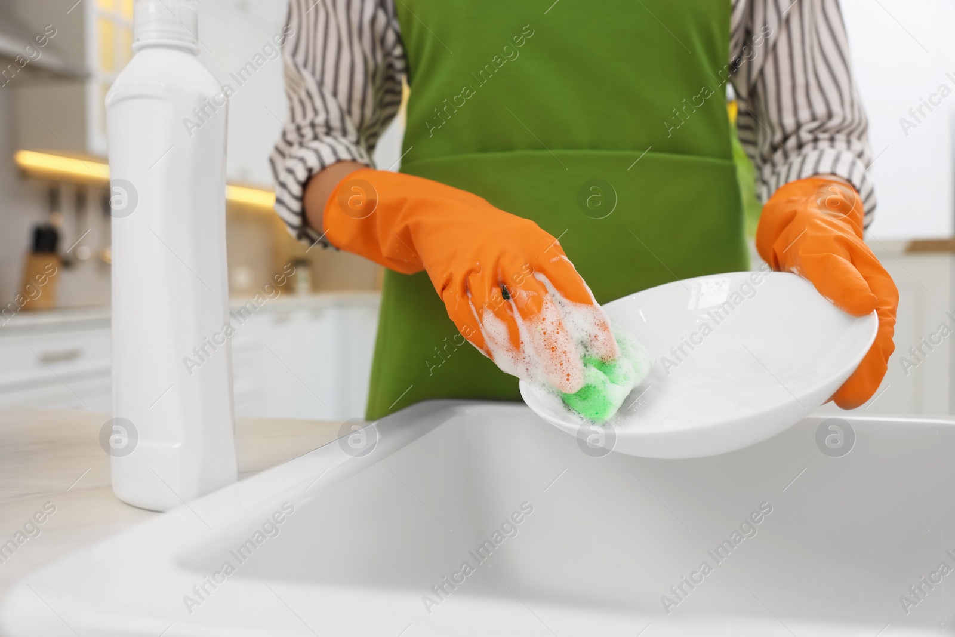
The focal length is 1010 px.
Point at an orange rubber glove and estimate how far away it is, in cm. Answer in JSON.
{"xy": [477, 272], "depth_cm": 64.6}
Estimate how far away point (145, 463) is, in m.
0.565
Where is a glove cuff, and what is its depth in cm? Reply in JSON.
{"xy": [808, 210], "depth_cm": 76.9}
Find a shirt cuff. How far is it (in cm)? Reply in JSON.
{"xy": [822, 167], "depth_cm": 83.3}
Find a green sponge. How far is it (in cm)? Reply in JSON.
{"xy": [609, 379], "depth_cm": 63.9}
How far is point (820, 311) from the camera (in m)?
0.682
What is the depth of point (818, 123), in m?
0.873
